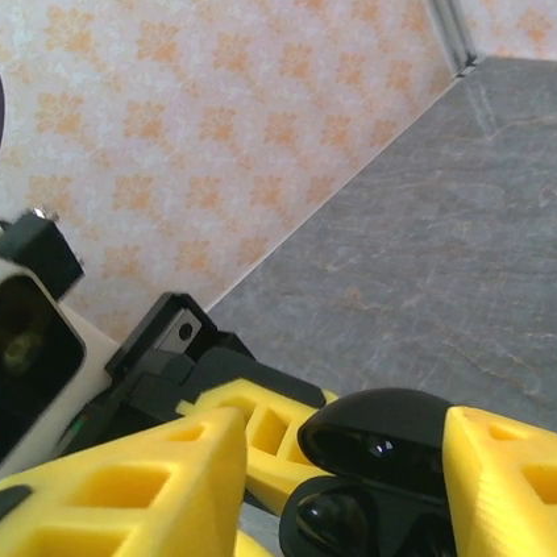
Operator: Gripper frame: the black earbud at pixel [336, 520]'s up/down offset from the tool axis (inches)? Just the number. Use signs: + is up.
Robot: -1.0
